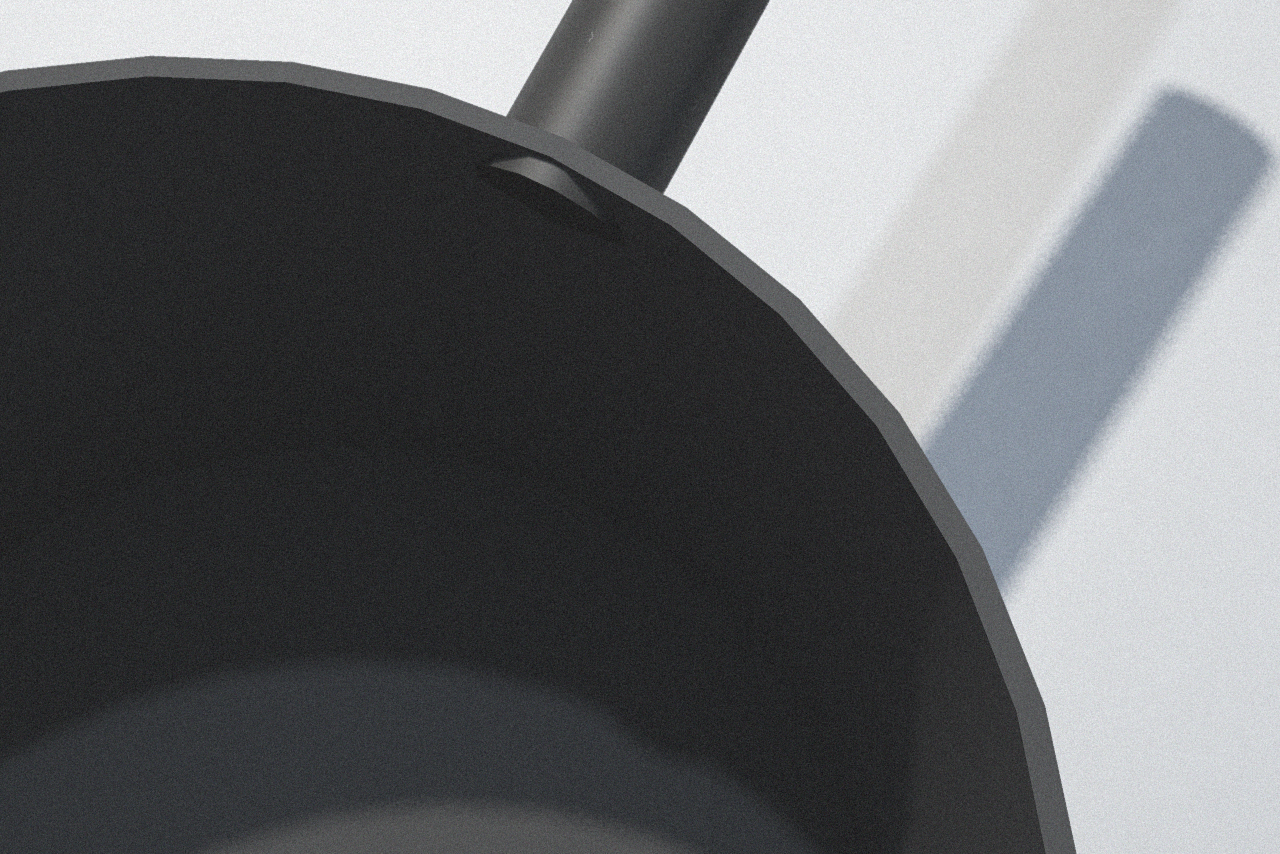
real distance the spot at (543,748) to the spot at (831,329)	3.8 inches
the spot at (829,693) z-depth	9.8 inches
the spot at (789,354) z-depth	7.2 inches
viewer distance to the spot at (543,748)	10.7 inches
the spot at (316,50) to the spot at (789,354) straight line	7.3 inches
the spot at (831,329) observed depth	12.1 inches
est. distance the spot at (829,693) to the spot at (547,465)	2.6 inches
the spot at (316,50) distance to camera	13.1 inches
